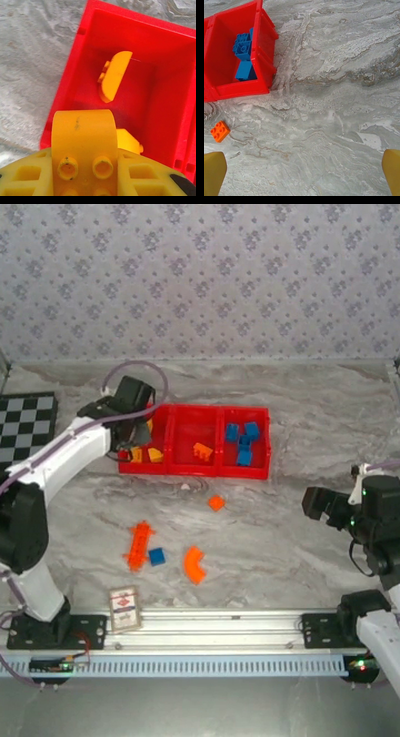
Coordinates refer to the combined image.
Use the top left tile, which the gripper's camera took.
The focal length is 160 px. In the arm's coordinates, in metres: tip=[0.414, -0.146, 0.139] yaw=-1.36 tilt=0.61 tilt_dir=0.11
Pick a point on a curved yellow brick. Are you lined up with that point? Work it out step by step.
Curved yellow brick: at (83, 139)
Going straight down, the gripper lands at: (84, 158)
Error right in the image ≈ -0.001 m
Error up in the image ≈ 0.014 m
Image right, in the arm's axes = (cos(yaw), sin(yaw)) = (cos(-1.36), sin(-1.36)) = (0.209, -0.978)
Image up, in the arm's axes = (-sin(yaw), cos(yaw)) = (0.978, 0.209)
Move = error right · image right + error up · image up = -0.001 · (0.209, -0.978) + 0.014 · (0.978, 0.209) = (0.013, 0.004) m
Target = tip + move = (0.414, -0.146) + (0.013, 0.004) = (0.427, -0.142) m
Distance to move = √(0.013² + 0.004²) = 0.014 m
Lined up (within 0.02 m)? 0.014 < 0.02, so yes
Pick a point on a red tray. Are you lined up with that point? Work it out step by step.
Red tray: at (67, 81)
Going straight down, the gripper lands at: (84, 158)
Error right in the image ≈ -0.012 m
Error up in the image ≈ 0.056 m
Image right, in the arm's axes = (cos(yaw), sin(yaw)) = (cos(-1.36), sin(-1.36)) = (0.209, -0.978)
Image up, in the arm's axes = (-sin(yaw), cos(yaw)) = (0.978, 0.209)
Move = error right · image right + error up · image up = -0.012 · (0.209, -0.978) + 0.056 · (0.978, 0.209) = (0.052, 0.023) m
Target = tip + move = (0.414, -0.146) + (0.052, 0.023) = (0.466, -0.123) m
Distance to move = √(0.052² + 0.023²) = 0.057 m
Lined up (within 0.02 m)? 0.057 ≥ 0.02, so no
